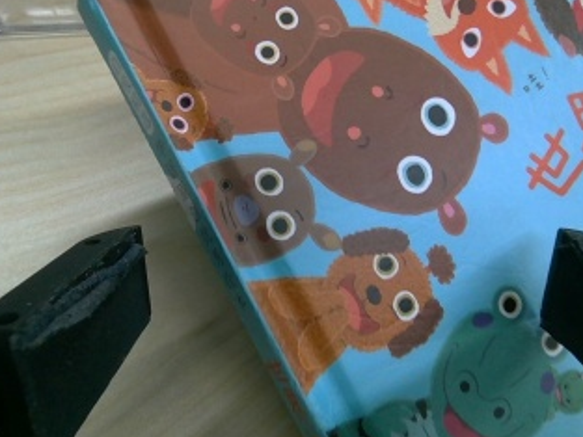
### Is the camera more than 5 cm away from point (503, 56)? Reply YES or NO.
YES

